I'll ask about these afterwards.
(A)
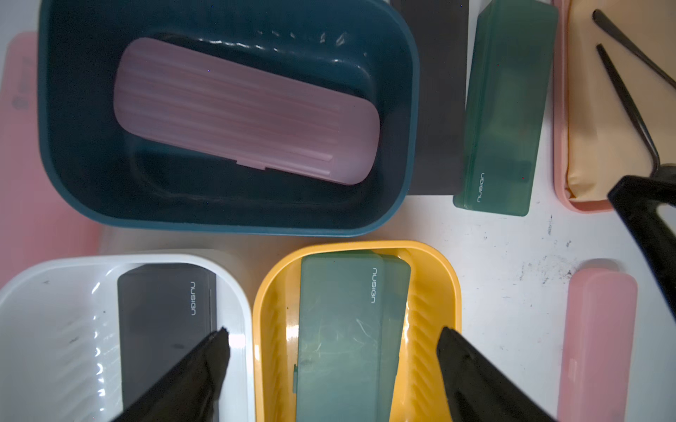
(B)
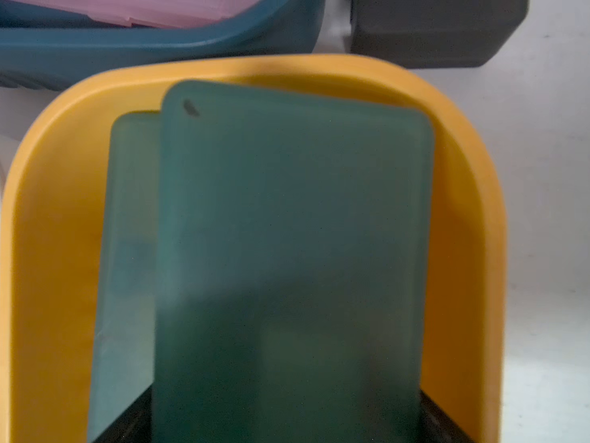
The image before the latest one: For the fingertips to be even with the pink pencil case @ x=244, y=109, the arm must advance 15.1 cm.
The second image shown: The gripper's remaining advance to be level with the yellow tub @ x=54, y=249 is 2.8 cm.
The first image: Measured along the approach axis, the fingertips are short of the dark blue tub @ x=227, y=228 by 7.8 cm.
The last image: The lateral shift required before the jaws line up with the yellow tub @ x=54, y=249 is 8.8 cm to the left.
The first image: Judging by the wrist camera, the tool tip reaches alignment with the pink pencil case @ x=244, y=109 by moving up.
